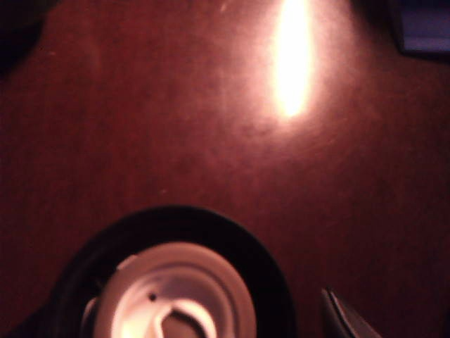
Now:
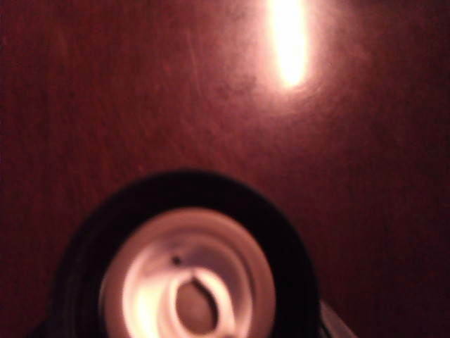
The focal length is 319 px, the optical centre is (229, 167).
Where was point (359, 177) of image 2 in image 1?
[361, 227]
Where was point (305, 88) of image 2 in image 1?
[320, 138]
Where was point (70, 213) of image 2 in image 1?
[92, 226]
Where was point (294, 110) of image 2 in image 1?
[308, 157]
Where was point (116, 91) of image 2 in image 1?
[150, 116]
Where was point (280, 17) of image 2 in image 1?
[305, 69]
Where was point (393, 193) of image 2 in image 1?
[390, 247]
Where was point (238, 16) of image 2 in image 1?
[268, 63]
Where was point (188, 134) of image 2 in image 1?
[211, 166]
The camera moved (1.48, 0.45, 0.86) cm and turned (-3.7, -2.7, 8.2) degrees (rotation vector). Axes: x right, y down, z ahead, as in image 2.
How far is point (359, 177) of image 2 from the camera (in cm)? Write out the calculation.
In image 1: (361, 227)
Lens distortion: small
Without the rotation = (361, 227) rotated by (3.7, 2.7, -8.2) degrees = (384, 186)
Disparity in x = 384 - 359 = 25 px
Pixels from centre = 384 - 229 = 155 px
Depth = (focal length * move right - pixels from centre * move ahead) / disparity = (319 * 1.48 - 155 * 0.86) / 25 = (472.12 - 133.3) / 25 = 338.82 / 25 = 13.6 cm
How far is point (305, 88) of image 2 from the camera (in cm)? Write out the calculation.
In image 1: (320, 138)
Lens distortion: small
Without the rotation = (320, 138) rotated by (3.7, 2.7, -8.2) degrees = (331, 102)
Disparity in x = 331 - 305 = 26 px
Pixels from centre = 331 - 229 = 102 px
Depth = (focal length * move right - pixels from centre * move ahead) / disparity = (319 * 1.48 - 102 * 0.86) / 26 = (472.12 - 87.72) / 26 = 384.4 / 26 = 14.8 cm
